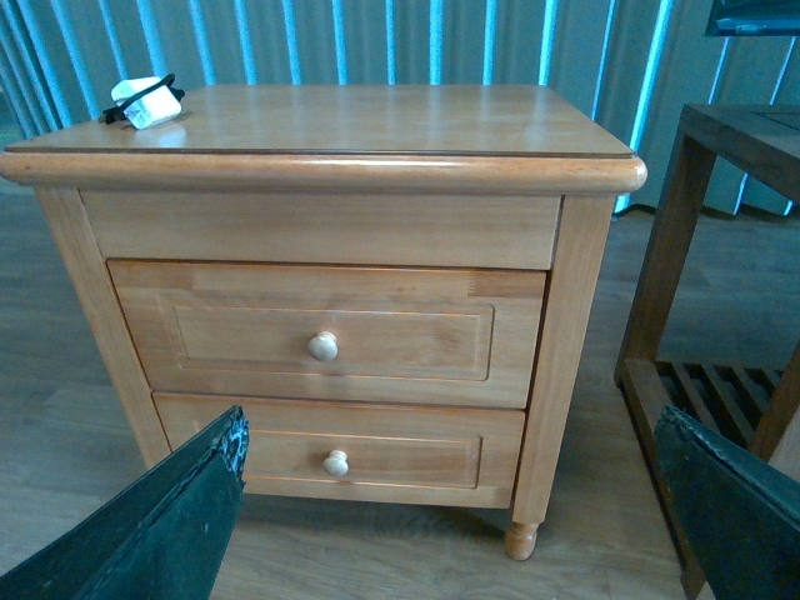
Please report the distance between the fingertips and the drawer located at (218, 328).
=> The distance from the fingertips to the drawer located at (218, 328) is 38 cm.
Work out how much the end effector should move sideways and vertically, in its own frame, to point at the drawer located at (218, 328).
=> Aligning the claw with the drawer located at (218, 328) in the gripper frame takes 17 cm to the left and 17 cm down.
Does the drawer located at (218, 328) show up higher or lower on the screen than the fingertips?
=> The drawer located at (218, 328) is higher in the picture.
